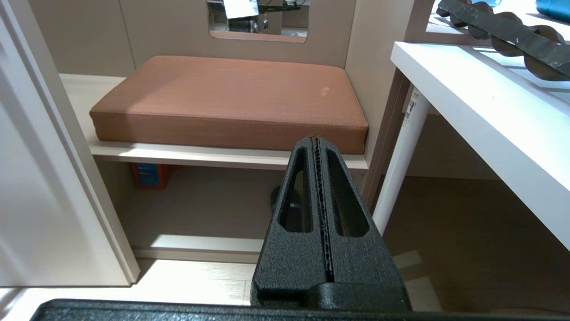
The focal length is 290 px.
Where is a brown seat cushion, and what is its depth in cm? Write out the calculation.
Location: (193, 100)
Opposite edges: (104, 96), (361, 110)
Size in the image = sqrt((361 - 104)**2 + (110 - 96)**2) = 257 px
Actual size ~ 65.3 cm
Depth = focal length * actual size / size in the image = 290 * 65.3 / 257 = 73.7 cm
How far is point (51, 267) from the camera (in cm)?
79.3
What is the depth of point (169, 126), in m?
0.695
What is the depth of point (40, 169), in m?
0.601
